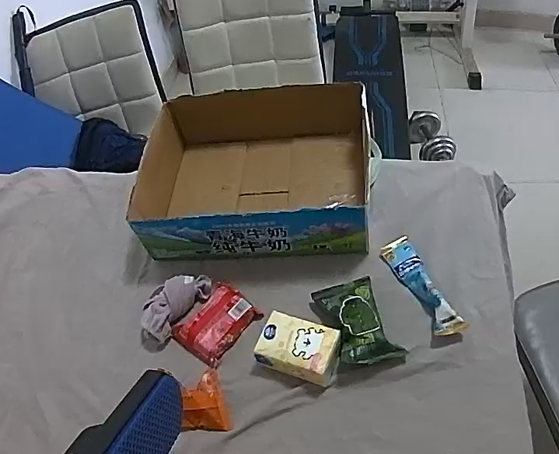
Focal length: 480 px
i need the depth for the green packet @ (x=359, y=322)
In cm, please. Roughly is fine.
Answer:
58
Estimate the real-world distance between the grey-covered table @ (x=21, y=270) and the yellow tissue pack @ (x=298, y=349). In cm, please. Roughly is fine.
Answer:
53
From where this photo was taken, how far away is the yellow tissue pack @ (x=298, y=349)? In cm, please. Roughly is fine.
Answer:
56
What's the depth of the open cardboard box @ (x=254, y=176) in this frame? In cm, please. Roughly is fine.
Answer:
79
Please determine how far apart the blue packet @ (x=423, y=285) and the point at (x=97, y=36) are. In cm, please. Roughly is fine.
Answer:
112
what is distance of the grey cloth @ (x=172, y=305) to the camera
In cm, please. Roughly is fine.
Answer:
65
